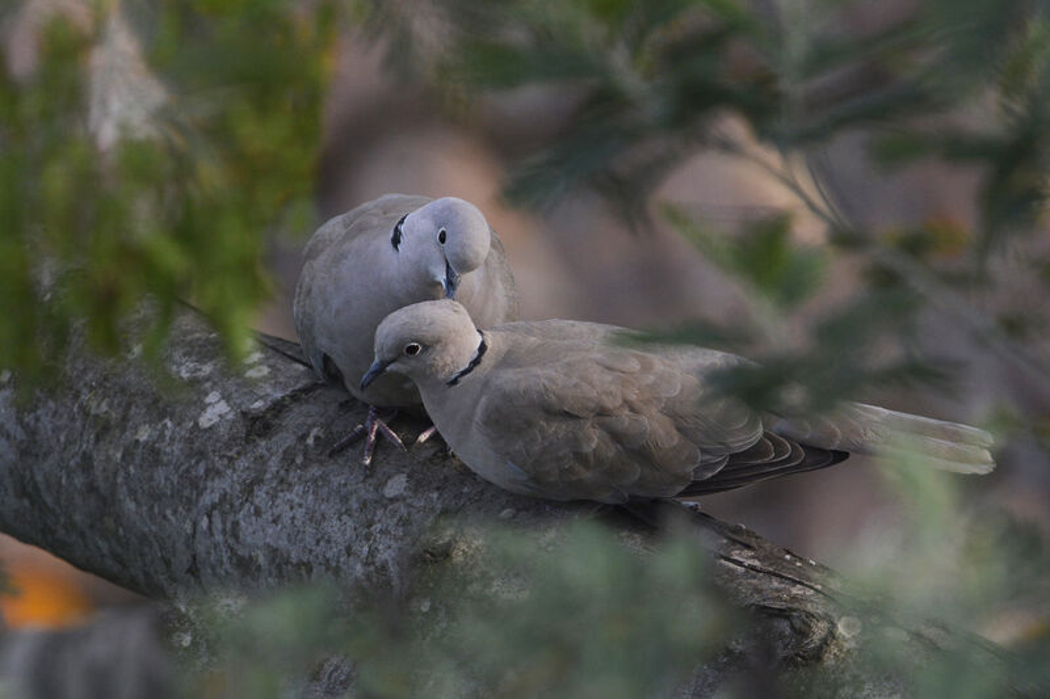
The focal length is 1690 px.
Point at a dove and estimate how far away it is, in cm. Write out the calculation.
Position in the image: (624, 411)
Opposite edges: (366, 374), (991, 468)
Size in the image = √((991 − 366)² + (468 − 374)²) = 632 px
Physical size ≈ 30.0 cm
Distance = focal length × physical size ÷ size in the image = 1690 × 30.0 ÷ 632 = 80.2 cm
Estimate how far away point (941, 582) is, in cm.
47.1
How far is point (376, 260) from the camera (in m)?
0.88
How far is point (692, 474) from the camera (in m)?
0.80
